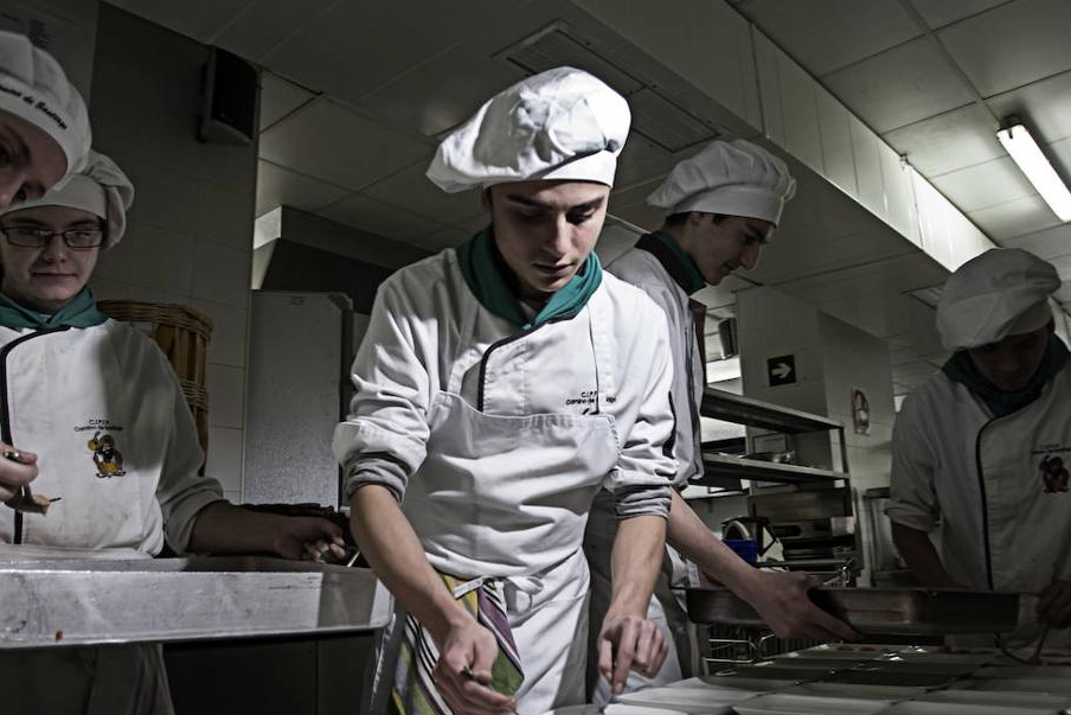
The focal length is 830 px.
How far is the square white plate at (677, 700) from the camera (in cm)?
129.3
